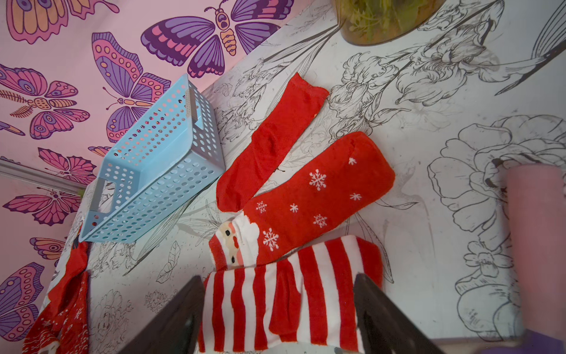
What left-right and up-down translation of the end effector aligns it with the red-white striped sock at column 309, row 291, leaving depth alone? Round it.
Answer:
It needs 1 inch right and 4 inches down.
